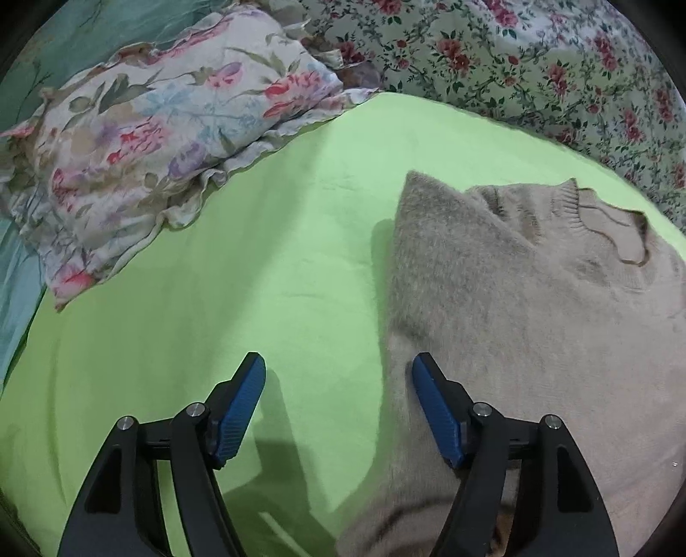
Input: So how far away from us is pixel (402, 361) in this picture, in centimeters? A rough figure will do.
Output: 12
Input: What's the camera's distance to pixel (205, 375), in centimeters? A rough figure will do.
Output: 13
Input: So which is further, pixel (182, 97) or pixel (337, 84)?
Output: pixel (337, 84)
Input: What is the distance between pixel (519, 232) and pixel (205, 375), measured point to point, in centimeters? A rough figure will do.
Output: 22
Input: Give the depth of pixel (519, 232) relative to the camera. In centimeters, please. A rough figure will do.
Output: 15
